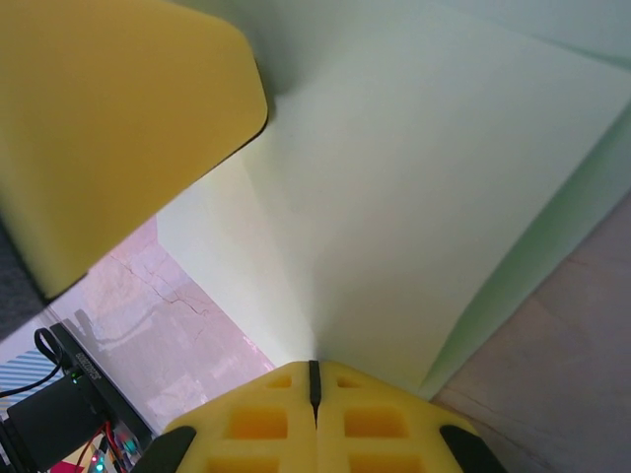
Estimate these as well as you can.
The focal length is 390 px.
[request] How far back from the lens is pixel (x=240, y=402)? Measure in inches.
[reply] 2.8 in
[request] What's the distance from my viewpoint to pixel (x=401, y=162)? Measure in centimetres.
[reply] 5.7 cm
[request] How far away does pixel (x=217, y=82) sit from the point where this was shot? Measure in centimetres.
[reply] 5.2 cm
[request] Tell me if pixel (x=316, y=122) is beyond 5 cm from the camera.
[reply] yes
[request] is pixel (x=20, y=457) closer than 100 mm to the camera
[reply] no
